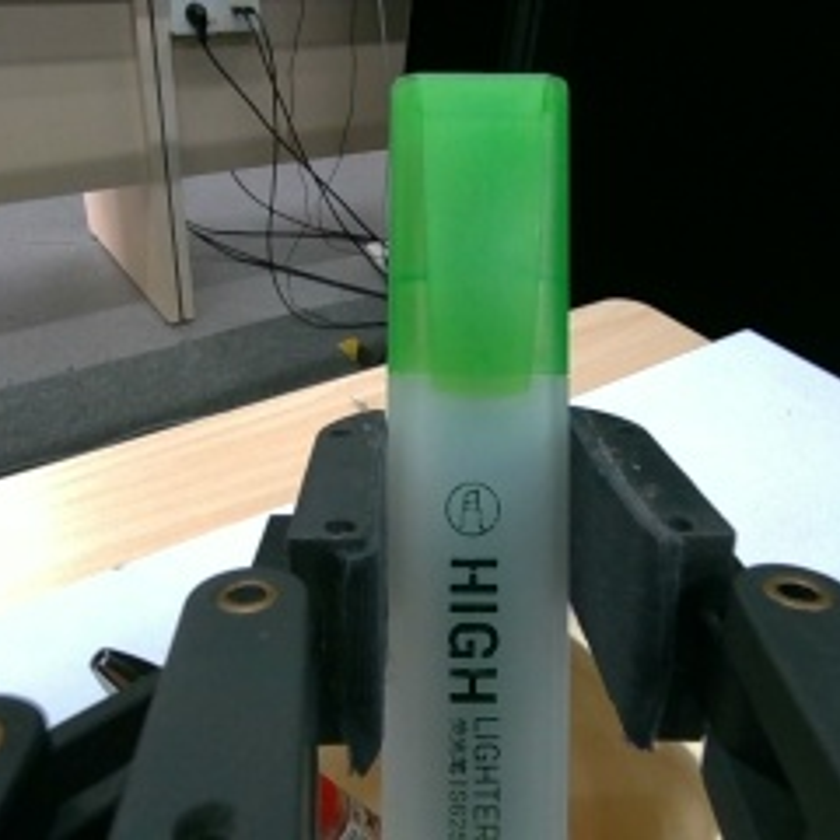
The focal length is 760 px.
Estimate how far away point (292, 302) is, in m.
1.815
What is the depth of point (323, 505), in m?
0.080
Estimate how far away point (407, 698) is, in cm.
9.1
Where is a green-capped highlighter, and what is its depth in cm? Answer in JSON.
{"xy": [477, 341], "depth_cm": 8.6}
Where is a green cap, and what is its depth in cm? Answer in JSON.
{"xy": [477, 148], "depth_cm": 8.3}
